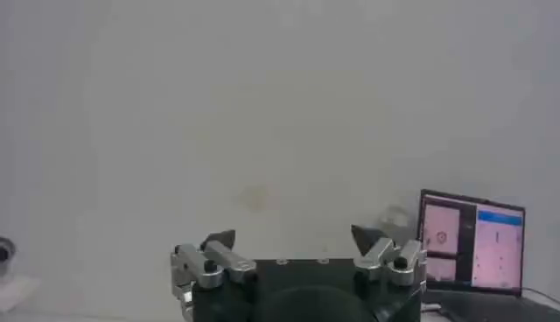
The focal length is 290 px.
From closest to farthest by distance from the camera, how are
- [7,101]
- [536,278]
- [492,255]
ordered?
[7,101]
[492,255]
[536,278]

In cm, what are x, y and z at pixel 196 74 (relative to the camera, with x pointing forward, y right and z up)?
(67.9, -20.5, 21.5)

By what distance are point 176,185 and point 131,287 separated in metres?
0.252

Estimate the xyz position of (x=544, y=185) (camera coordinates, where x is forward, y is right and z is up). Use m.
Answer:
(0.882, 0.822, -0.065)

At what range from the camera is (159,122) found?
66.3 cm

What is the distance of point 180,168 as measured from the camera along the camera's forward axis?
674 millimetres

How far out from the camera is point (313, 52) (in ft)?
2.429

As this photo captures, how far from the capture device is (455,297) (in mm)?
680

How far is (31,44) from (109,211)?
39.2 cm

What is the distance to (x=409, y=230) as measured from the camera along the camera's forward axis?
777 millimetres

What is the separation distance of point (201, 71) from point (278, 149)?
26.3 cm

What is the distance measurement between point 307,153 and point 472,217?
47.4 centimetres

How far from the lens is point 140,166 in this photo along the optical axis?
0.656 m

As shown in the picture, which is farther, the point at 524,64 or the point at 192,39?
the point at 524,64

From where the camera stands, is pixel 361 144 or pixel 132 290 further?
pixel 361 144

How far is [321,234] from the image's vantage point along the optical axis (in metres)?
0.740

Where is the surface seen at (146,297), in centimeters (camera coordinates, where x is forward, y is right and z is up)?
(65.5, -31.4, -30.7)

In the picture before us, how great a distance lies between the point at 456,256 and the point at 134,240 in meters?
0.799

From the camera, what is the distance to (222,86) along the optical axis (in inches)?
27.26

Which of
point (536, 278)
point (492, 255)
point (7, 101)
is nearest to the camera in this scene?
point (7, 101)

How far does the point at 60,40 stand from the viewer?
0.614 m

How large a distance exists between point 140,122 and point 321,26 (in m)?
0.514
